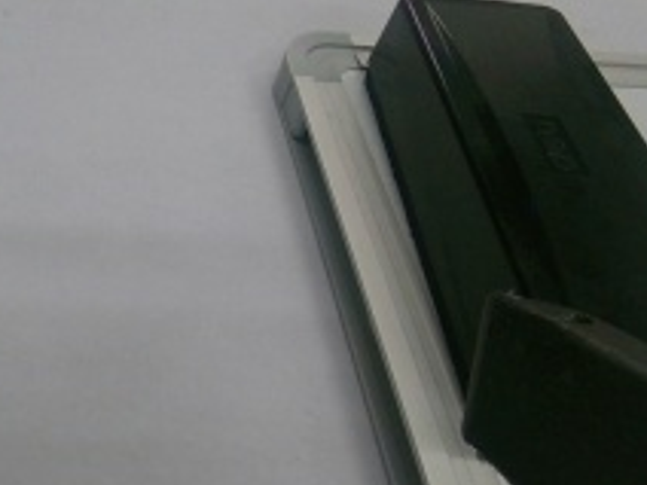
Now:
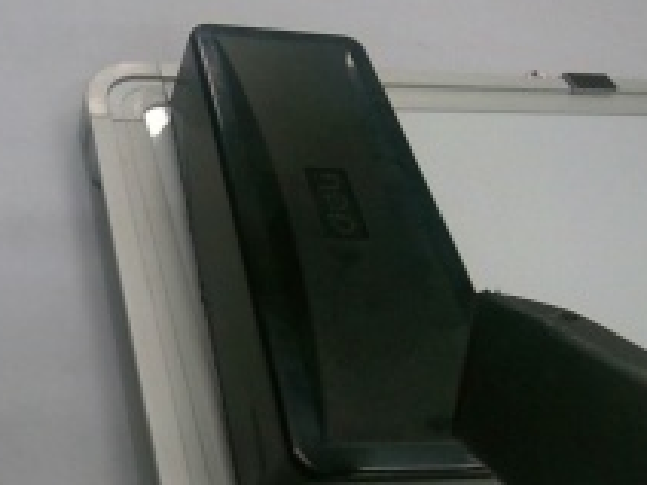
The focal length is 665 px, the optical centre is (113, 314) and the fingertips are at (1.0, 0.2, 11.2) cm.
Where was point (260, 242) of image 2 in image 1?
[491, 169]
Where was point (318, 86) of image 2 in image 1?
[526, 47]
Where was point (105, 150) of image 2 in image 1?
[311, 105]
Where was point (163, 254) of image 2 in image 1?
[371, 195]
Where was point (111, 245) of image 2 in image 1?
[324, 185]
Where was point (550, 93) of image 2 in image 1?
out of view
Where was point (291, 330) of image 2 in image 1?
[530, 244]
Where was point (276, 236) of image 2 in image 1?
[504, 165]
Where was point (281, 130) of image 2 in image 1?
[495, 81]
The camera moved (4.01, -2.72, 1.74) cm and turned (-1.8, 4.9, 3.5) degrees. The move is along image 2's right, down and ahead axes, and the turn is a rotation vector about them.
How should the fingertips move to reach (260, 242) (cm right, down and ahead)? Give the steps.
Match in image 1: (491, 169)
Lens distortion: small
With the camera's turn undone = (491, 169) rotated by (1.8, -4.9, -3.5) degrees = (412, 133)
Parallax in x = 412 - 260 = 152 px
Pixels from centre = 412 - 113 = 299 px
Depth = (focal length × move right - pixels from centre × move ahead) / parallax = (665 × 4.01 - 299 × 1.74) / 152 = (2666.65 - 520.26) / 152 = 2146.39 / 152 = 14.1 cm
Right of the camera = (x - centre x) × depth / focal length = (260 - 113) × 14.1 / 665 = 3.1 cm
Down from the camera = (y - centre y) × depth / focal length = (242 - 314) × 14.1 / 665 = -1.5 cm
From the fingertips = (right, down, depth) - fingertips = (3.1, -1.5, 14.1) - (1.0, 0.2, 11.2) = (2.1, -1.7, 2.9) cm
Is that point where the fingertips would close? no
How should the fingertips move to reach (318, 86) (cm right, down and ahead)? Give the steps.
Match in image 1: (526, 47)
Lens distortion: small
With the camera's turn undone = (526, 47) rotated by (1.8, -4.9, -3.5) degrees = (439, 13)
Parallax in x = 439 - 318 = 121 px
Pixels from centre = 439 - 113 = 326 px
Depth = (focal length × move right - pixels from centre × move ahead) / parallax = (665 × 4.01 - 326 × 1.74) / 121 = (2666.65 - 567.24) / 121 = 2099.41 / 121 = 17.4 cm
Right of the camera = (x - centre x) × depth / focal length = (318 - 113) × 17.4 / 665 = 5.4 cm
Down from the camera = (y - centre y) × depth / focal length = (86 - 314) × 17.4 / 665 = -6.0 cm
From the fingertips = (right, down, depth) - fingertips = (5.4, -6.0, 17.4) - (1.0, 0.2, 11.2) = (4.4, -6.2, 6.2) cm
Is that point where the fingertips would close? no
